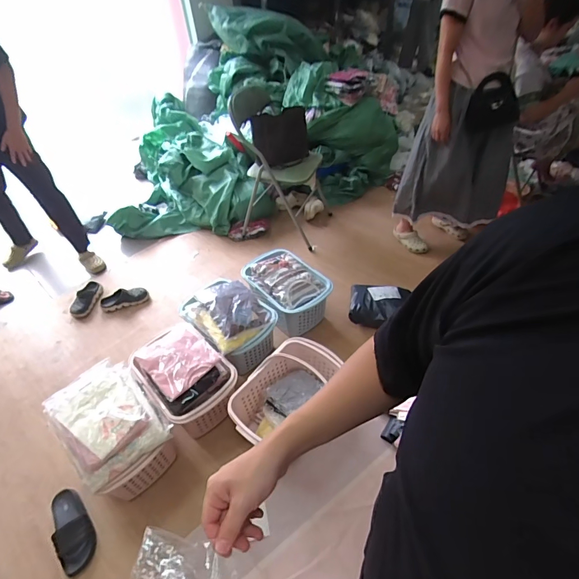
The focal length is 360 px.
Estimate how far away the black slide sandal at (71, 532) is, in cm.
125.3
